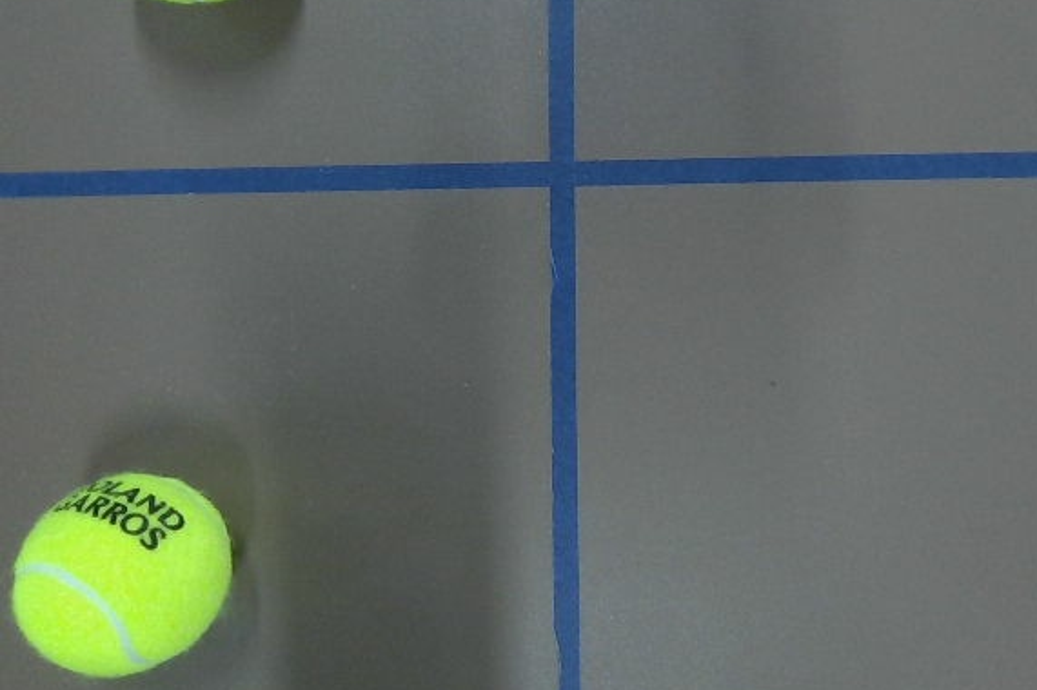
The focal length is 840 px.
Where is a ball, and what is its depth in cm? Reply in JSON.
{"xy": [122, 569], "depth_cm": 27.1}
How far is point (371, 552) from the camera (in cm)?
33.1
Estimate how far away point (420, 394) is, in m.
0.332
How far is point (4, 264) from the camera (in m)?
0.336
